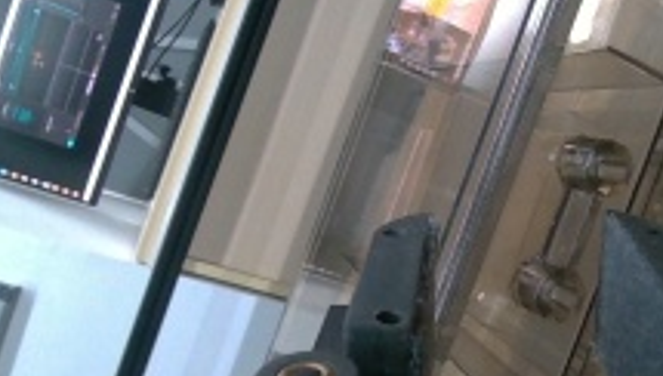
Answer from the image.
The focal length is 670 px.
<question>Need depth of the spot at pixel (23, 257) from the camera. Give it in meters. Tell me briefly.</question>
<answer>1.4 metres.</answer>
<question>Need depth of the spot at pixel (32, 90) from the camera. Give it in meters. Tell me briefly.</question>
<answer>1.7 metres.</answer>
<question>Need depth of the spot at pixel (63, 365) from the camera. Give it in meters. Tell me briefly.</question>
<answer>1.4 metres.</answer>
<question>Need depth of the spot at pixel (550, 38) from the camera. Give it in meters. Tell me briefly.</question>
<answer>0.1 metres.</answer>
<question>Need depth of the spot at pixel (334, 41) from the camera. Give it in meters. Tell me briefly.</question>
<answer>1.4 metres.</answer>
